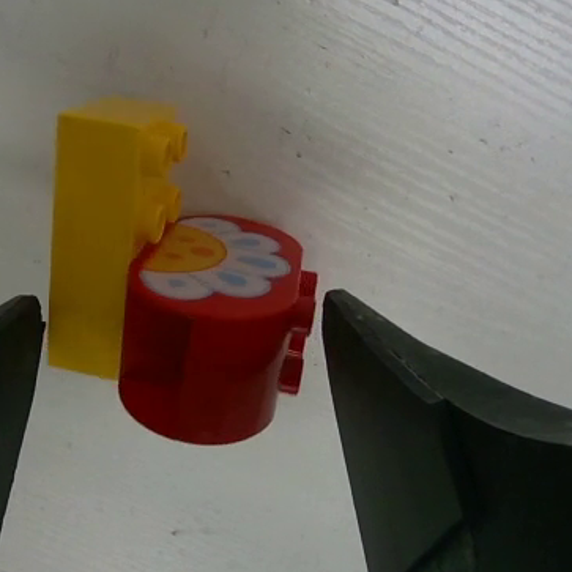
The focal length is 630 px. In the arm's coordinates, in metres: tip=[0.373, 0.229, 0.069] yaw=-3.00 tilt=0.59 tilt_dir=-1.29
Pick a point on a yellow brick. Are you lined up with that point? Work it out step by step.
Yellow brick: at (98, 237)
Going straight down, the gripper lands at: (181, 305)
Offset right in the image: about -0.016 m
Offset up in the image: about 0.020 m
Image right, in the arm's axes = (cos(yaw), sin(yaw)) = (cos(-3.00), sin(-3.00)) = (-0.990, -0.141)
Image up, in the arm's axes = (-sin(yaw), cos(yaw)) = (0.141, -0.990)
Move = offset right * image right + offset up * image up = -0.016 * (-0.990, -0.141) + 0.020 * (0.141, -0.990) = (0.019, -0.018) m
New position = tip + move = (0.373, 0.229) + (0.019, -0.018) = (0.392, 0.211) m
Distance to move = sqrt(0.019^2 + (-0.018)^2) = 0.026 m
Lined up (within 0.02 m)? 0.026 >= 0.02, so no
